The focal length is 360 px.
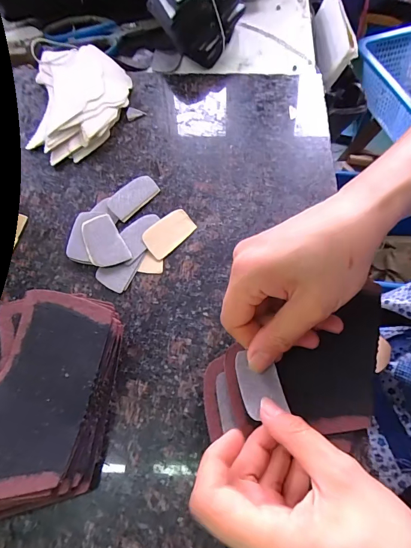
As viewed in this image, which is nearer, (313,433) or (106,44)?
(313,433)

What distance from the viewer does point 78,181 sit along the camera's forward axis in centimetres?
34.1

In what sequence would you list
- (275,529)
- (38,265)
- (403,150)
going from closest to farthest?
(275,529) → (403,150) → (38,265)

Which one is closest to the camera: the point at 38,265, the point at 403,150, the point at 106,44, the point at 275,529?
the point at 275,529

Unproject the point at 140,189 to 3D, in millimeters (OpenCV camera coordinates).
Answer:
(-60, -78, 329)

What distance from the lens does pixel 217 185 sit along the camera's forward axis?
33.6cm

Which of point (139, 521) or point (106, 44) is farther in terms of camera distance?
point (106, 44)

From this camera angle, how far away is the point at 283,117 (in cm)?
37.3

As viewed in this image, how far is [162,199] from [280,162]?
0.122m

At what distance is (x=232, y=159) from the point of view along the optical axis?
0.350m

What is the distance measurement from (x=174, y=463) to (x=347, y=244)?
0.178 metres

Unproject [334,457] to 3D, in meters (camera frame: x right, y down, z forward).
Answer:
(0.069, 0.098, 0.189)

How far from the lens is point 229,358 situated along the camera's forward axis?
0.828 ft

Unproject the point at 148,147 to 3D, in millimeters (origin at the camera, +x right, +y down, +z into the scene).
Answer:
(-57, -129, 360)

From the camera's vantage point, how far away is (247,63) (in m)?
0.453

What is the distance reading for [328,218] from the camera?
22.3 cm

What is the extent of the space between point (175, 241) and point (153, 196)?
0.054 m

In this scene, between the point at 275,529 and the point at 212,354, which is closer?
the point at 275,529

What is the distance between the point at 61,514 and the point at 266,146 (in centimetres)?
34.5

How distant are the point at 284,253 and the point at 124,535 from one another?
0.197 m

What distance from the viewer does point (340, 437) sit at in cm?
23.3

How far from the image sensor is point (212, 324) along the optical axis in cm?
27.5

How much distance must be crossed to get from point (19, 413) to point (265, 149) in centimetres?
30.5
